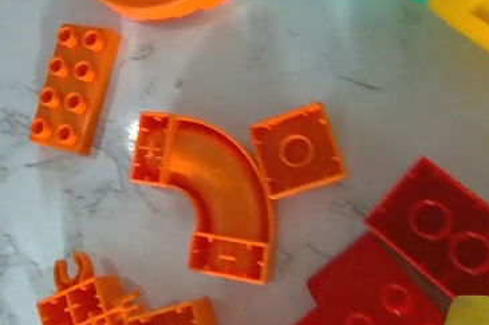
Query: If the orange flat brick at (x=74, y=87) were moved to the opposite side of the gripper, would it then be to the right of the gripper from the camera's view?
Result: Yes.
Query: To get the orange flat brick at (x=74, y=87) farther from the gripper, should someone slide it left or right in the camera image?
Result: Left.
